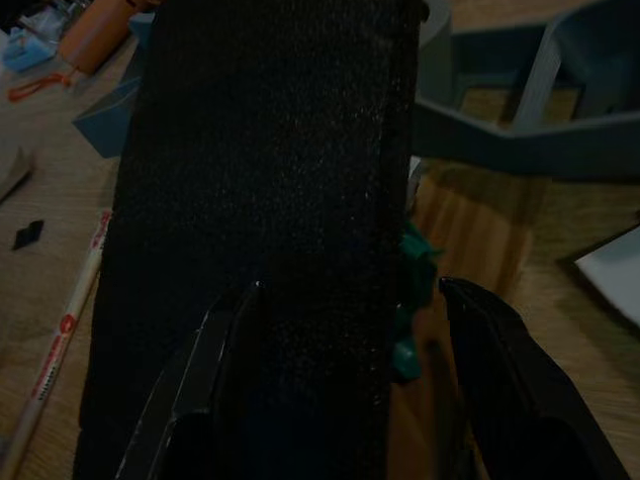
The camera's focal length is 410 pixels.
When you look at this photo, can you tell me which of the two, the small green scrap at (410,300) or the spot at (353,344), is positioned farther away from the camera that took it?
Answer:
small green scrap at (410,300)
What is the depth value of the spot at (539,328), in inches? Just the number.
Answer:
4.9
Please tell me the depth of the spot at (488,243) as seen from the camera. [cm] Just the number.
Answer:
14.4
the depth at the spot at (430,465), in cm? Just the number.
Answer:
11.2
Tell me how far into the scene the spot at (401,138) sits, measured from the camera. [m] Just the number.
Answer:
0.103
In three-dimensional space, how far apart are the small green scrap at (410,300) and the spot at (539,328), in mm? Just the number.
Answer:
40
